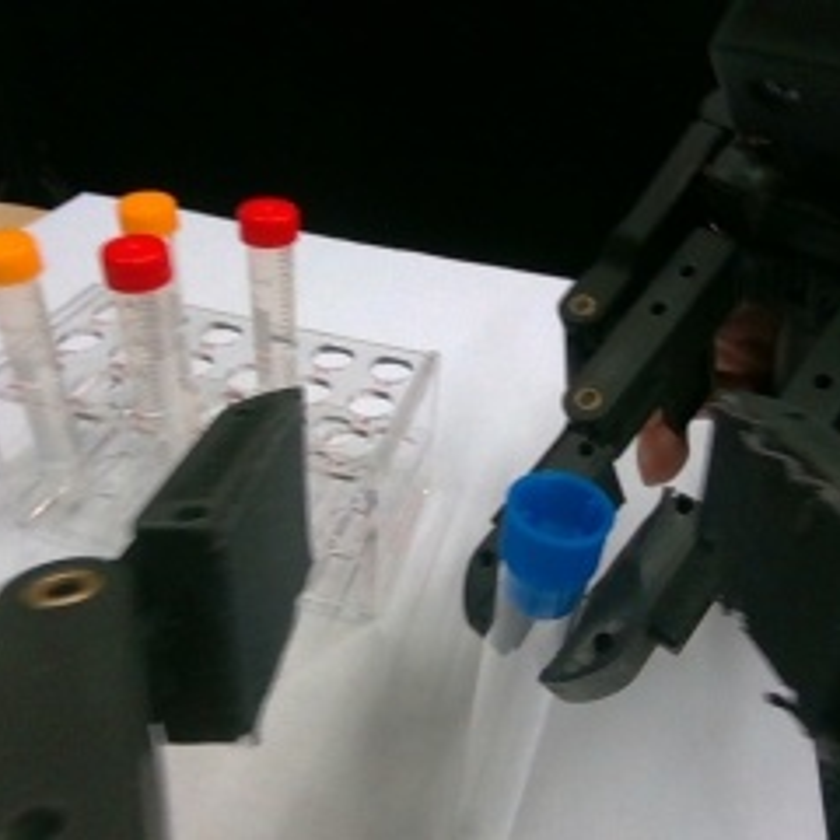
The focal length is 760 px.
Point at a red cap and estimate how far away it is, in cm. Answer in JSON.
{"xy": [134, 253], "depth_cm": 23.2}
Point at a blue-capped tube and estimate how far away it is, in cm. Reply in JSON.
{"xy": [558, 505], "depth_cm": 11.9}
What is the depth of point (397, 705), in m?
0.258
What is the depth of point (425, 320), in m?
0.464
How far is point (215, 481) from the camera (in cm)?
7.9
